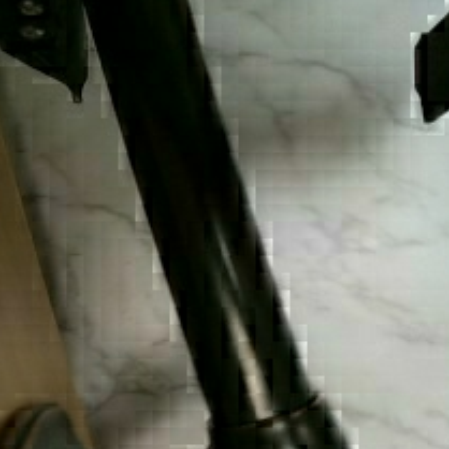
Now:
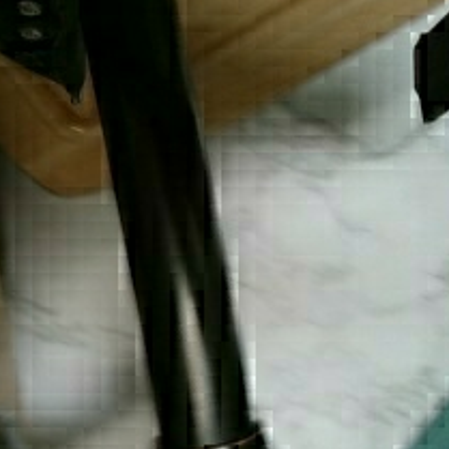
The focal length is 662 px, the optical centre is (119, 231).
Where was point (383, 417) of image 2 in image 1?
out of view
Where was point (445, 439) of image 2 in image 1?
out of view
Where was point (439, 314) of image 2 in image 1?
out of view
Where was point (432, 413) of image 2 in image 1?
out of view
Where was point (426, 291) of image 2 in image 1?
out of view
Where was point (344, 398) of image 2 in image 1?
out of view
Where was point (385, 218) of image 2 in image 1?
out of view
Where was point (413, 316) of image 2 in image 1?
out of view
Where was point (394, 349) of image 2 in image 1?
out of view
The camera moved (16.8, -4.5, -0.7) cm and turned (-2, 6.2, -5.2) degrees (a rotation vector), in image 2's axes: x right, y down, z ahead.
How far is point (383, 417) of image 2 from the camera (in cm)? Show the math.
Match in image 1: out of view, so can't triangulate
Depth ≈ 22.8 cm
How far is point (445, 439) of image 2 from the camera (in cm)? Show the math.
Match in image 1: out of view, so can't triangulate
Depth ≈ 21.7 cm
